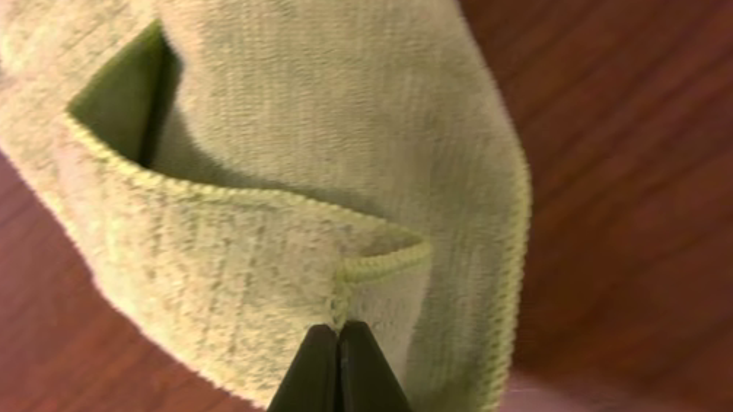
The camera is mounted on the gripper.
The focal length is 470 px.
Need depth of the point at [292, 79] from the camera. Its depth is about 11.8 cm.
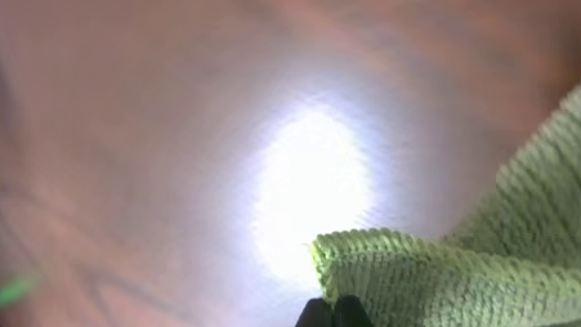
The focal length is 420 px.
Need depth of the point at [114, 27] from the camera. Its depth is about 22.0 cm.
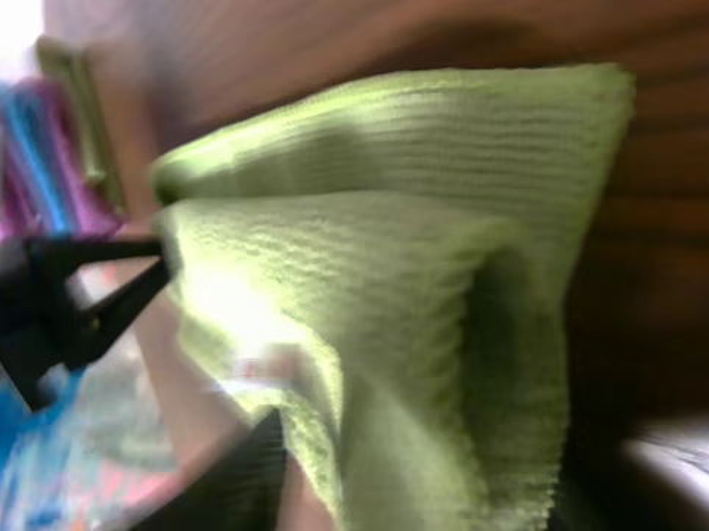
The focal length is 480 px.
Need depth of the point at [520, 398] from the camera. Its depth is about 7.3 cm.
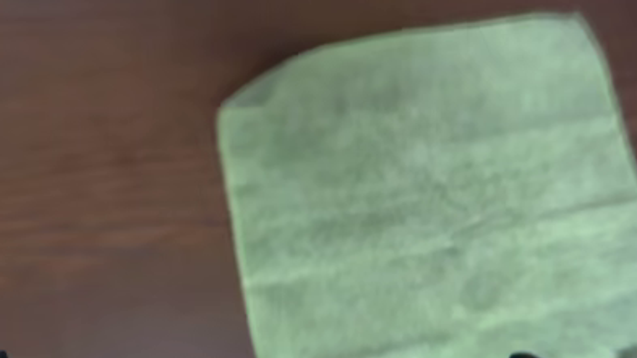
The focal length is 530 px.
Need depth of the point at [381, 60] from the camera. Its depth is about 42.6 cm.
